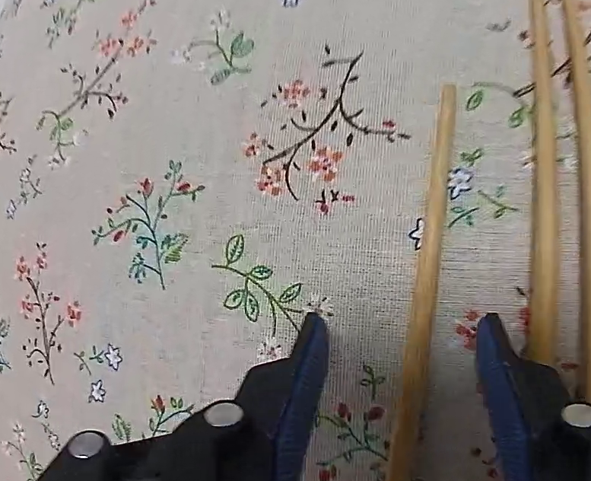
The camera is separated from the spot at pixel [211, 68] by 17cm.
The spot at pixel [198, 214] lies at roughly 17cm from the camera.
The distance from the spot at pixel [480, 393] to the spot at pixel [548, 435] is 6cm.
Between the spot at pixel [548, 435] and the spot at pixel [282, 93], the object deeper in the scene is the spot at pixel [282, 93].
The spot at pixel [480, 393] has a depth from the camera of 12cm.
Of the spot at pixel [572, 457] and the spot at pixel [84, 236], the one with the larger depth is the spot at pixel [84, 236].
